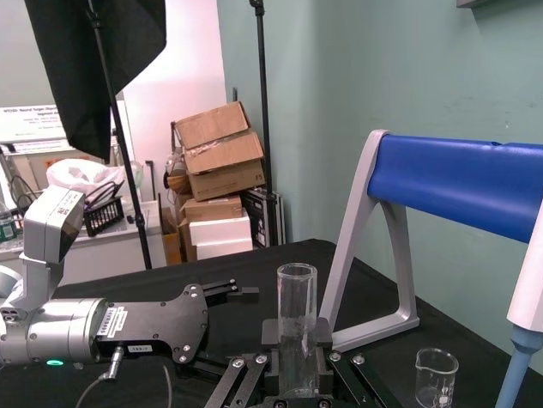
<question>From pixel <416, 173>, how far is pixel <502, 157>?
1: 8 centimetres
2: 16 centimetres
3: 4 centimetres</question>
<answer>1: 8 centimetres</answer>
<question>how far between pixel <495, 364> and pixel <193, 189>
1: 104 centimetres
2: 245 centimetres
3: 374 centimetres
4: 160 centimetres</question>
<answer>4: 160 centimetres</answer>
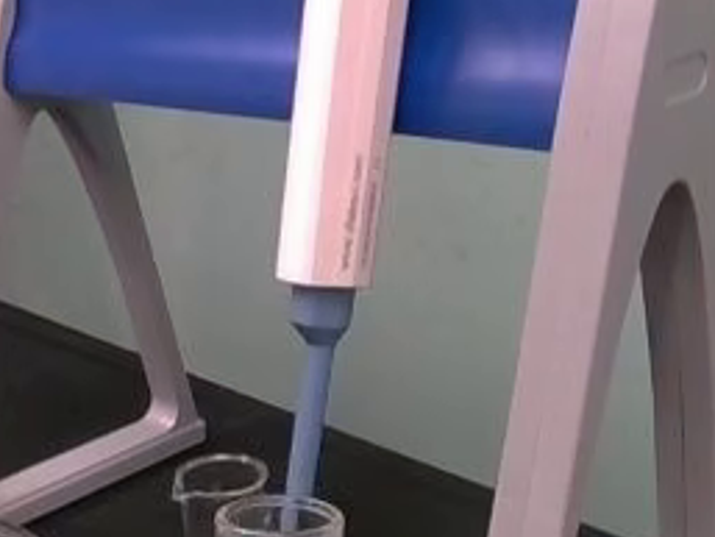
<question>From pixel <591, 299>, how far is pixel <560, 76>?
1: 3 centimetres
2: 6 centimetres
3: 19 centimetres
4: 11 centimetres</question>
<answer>2: 6 centimetres</answer>
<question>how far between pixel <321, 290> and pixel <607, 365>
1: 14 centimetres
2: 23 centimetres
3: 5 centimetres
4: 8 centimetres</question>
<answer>4: 8 centimetres</answer>
